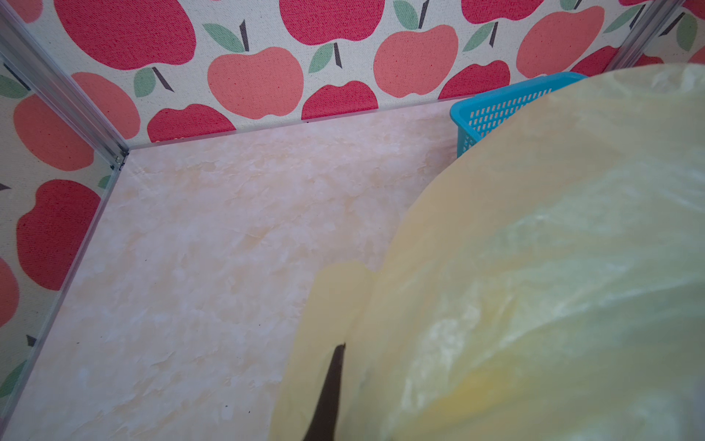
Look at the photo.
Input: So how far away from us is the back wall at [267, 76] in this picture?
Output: 50.3 cm.
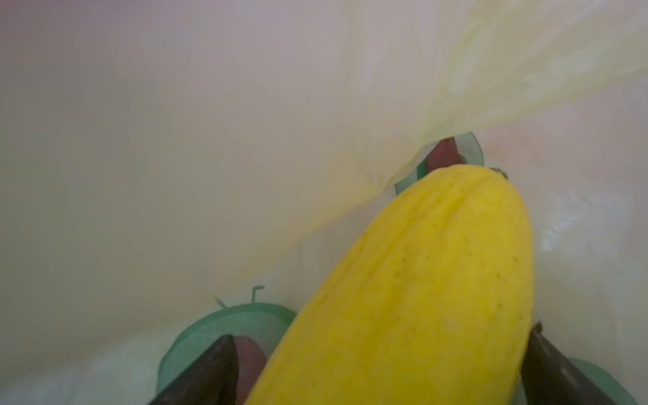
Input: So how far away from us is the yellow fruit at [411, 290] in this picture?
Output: 7.7 cm.
